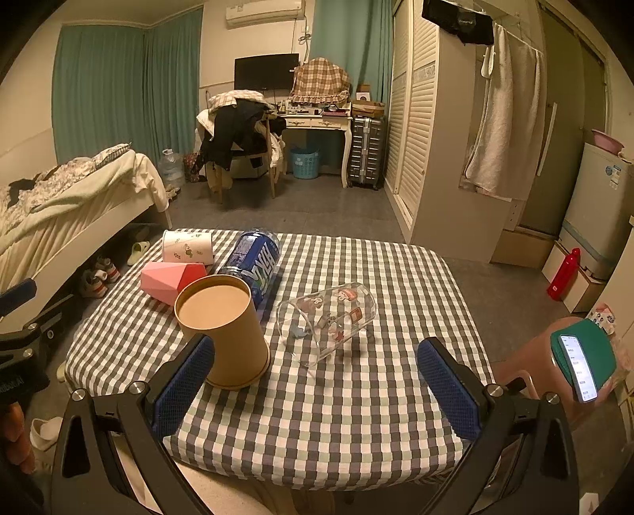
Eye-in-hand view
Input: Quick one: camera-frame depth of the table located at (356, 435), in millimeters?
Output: 181
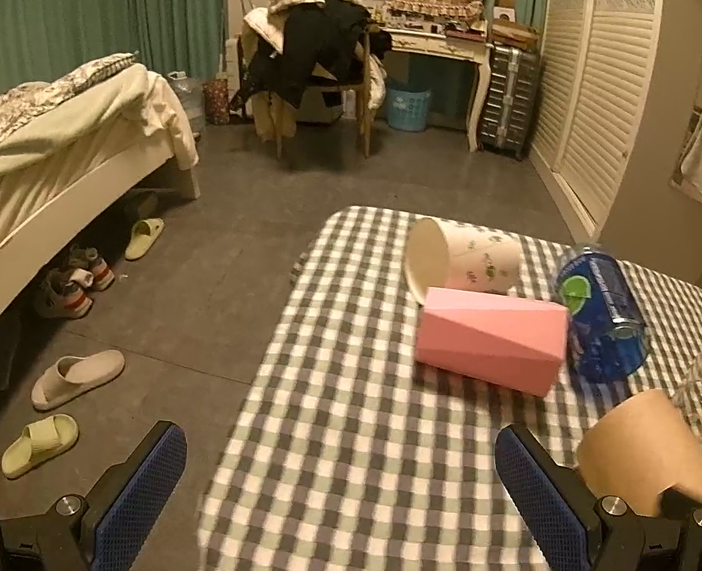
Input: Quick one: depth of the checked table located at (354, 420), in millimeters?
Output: 220
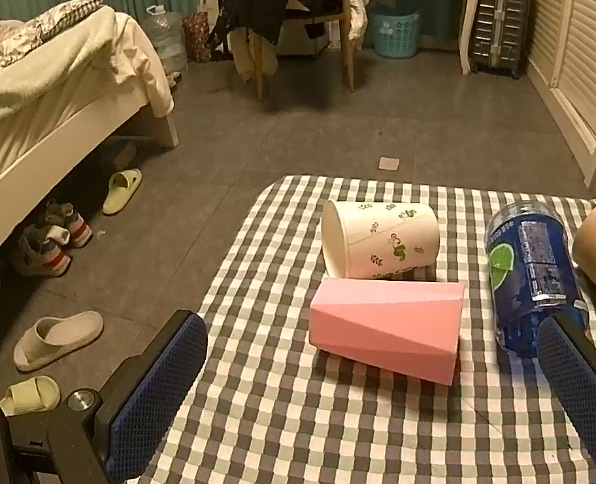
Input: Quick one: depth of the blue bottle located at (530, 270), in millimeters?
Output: 232
